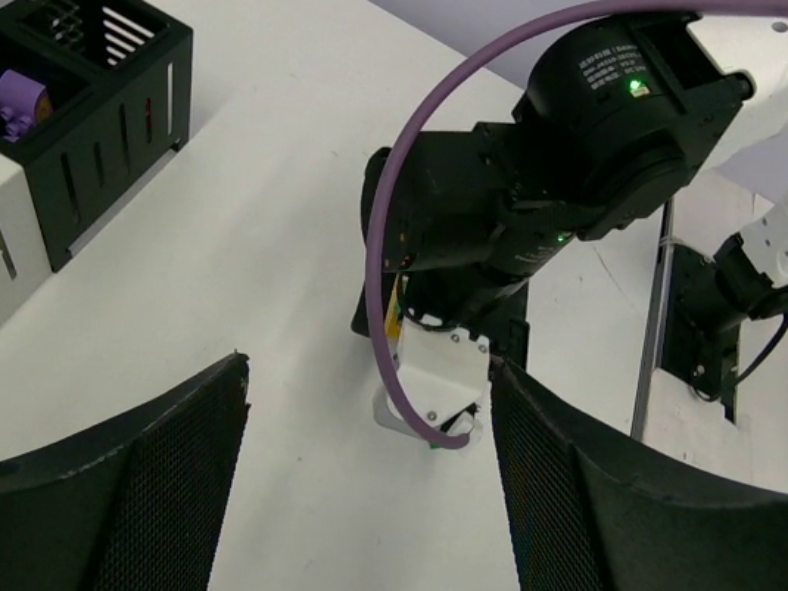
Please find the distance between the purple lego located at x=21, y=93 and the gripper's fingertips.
The fingertips are 0.422m from the purple lego located at x=21, y=93.
